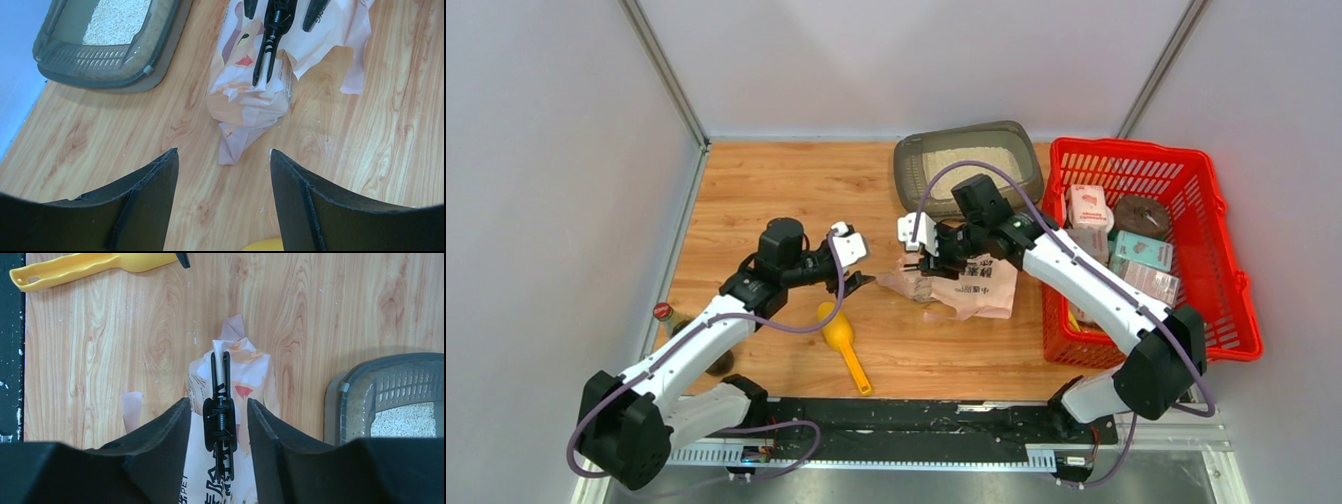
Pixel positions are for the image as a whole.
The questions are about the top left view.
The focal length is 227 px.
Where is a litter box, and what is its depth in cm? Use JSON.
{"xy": [99, 57], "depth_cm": 35.9}
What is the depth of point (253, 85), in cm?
18.6
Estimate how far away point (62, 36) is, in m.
0.429
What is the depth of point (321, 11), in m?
0.146
